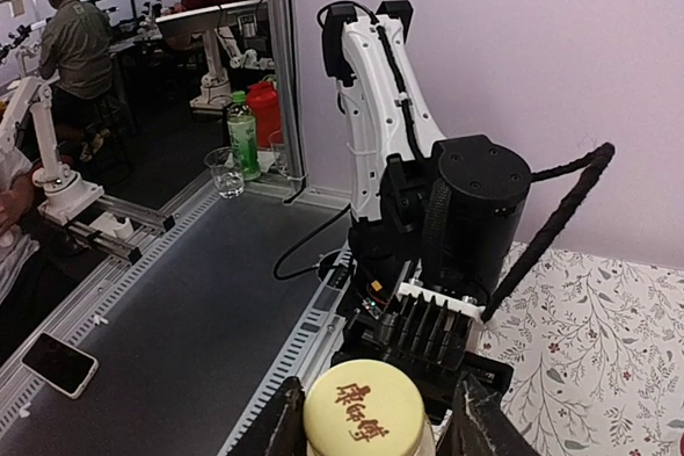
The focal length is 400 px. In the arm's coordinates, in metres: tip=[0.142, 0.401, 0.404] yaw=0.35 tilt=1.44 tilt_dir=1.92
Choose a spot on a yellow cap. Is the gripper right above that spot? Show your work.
Yellow cap: pixel (364, 409)
Where the gripper would land: (377, 391)
Offset right in the picture ≈ -0.003 m
Offset up in the picture ≈ -0.009 m
Picture right, in the arm's axes = (cos(yaw), sin(yaw)) = (cos(0.35), sin(0.35)) = (0.939, 0.343)
Picture up, in the arm's axes = (-sin(yaw), cos(yaw)) = (-0.343, 0.939)
Move = offset right · picture right + offset up · picture up = -0.003 · (0.939, 0.343) + (-0.009) · (-0.343, 0.939) = (0.000, -0.009) m
Target = tip + move = (0.142, 0.401) + (0.000, -0.009) = (0.142, 0.392) m
Distance to move = √(0.000² + (-0.009)²) = 0.009 m
Lined up (within 0.02 m)? 0.009 < 0.02, so yes
